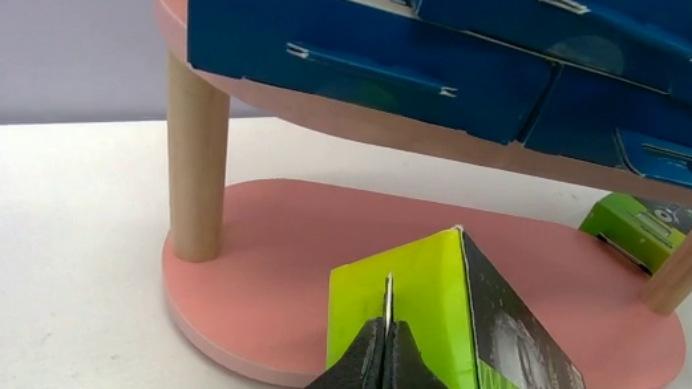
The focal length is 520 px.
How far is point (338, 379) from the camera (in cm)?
9.8
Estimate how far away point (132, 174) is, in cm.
40.3
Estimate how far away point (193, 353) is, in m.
0.312
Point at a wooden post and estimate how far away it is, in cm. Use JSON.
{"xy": [197, 105], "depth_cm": 25.0}
